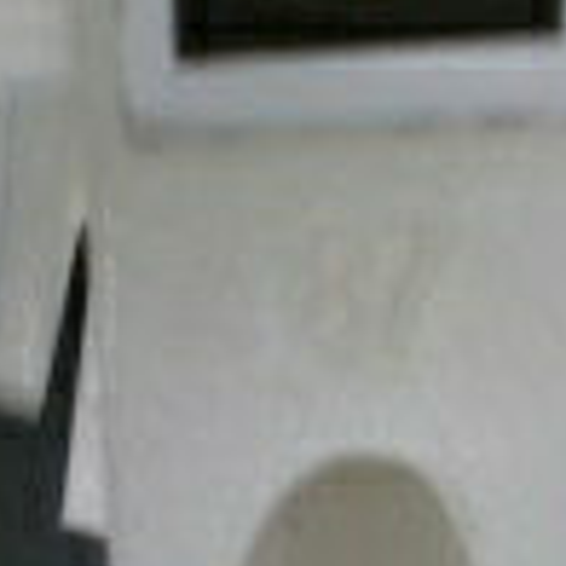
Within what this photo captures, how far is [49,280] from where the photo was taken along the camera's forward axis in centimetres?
10.8

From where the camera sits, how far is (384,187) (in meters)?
0.05

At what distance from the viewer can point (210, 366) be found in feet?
0.18

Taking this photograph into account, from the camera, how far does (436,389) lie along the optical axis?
0.06m

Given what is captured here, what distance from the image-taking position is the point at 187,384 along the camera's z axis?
0.06 m

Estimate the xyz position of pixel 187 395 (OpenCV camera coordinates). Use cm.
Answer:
(-0.6, 0.4, 5.5)

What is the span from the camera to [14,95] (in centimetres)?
10.1

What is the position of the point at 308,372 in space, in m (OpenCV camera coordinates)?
(0.002, 0.003, 0.055)

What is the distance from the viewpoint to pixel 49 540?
23.4cm

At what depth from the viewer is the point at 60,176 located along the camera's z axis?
0.11 meters

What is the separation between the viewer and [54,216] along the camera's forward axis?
0.11m

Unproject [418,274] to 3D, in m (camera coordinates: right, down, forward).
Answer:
(0.008, 0.000, 0.053)
